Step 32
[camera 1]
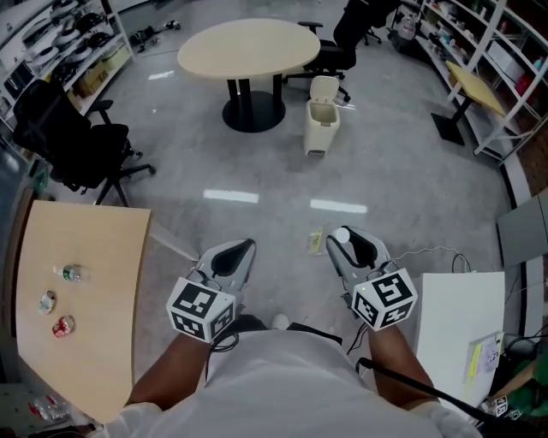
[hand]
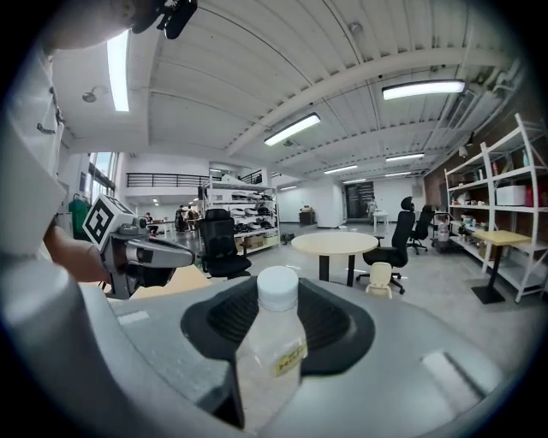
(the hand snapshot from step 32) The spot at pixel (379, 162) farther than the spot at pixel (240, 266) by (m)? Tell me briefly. By about 2.30 m.
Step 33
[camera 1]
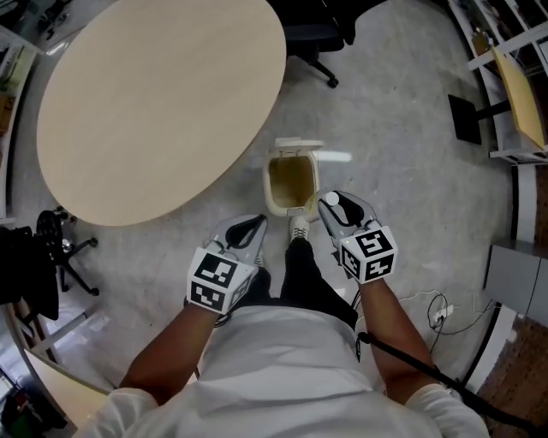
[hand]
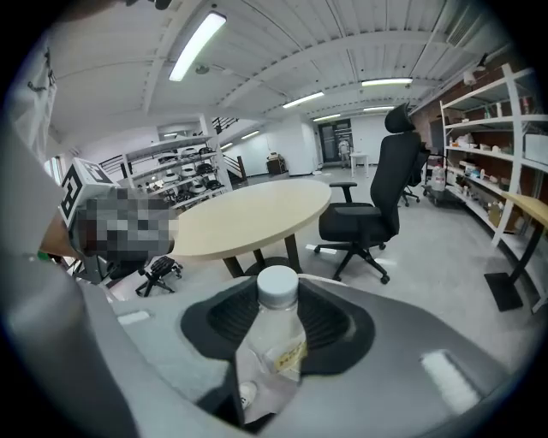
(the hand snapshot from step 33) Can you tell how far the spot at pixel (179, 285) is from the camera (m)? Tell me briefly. 1.17 m.
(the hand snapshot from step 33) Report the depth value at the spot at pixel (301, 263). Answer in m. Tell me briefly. It's 1.15 m away.
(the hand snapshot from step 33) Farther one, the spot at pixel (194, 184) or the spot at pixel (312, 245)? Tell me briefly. It would be the spot at pixel (194, 184).
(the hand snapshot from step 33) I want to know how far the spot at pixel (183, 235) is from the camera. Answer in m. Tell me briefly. It's 0.41 m away.
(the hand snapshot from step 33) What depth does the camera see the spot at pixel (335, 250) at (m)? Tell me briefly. 1.18 m, roughly.
